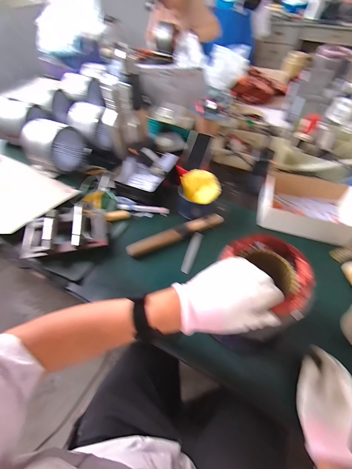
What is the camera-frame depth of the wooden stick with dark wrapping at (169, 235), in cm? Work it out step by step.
Edge pixels: (127, 253), (220, 216)
Physical size across the line of sight ≈ 27.3 cm
Size in the image = √((220 − 127)² + (253 − 216)²) = 100 px
Focal length ≈ 220 px
Depth = focal length × physical size ÷ size in the image = 220 × 27.3 ÷ 100 = 60.1 cm
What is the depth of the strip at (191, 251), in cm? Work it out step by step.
Edge pixels: (199, 232), (183, 273)
Physical size across the line of sight ≈ 11.5 cm
Size in the image = √((199 − 183)² + (273 − 232)²) = 44 px
Depth = focal length × physical size ÷ size in the image = 220 × 11.5 ÷ 44 = 57.5 cm
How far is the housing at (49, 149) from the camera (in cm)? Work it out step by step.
Edge pixels: (21, 146), (86, 146)
Physical size across the line of sight ≈ 21.7 cm
Size in the image = 86 − 21 = 65 px
Depth = focal length × physical size ÷ size in the image = 220 × 21.7 ÷ 65 = 73.4 cm
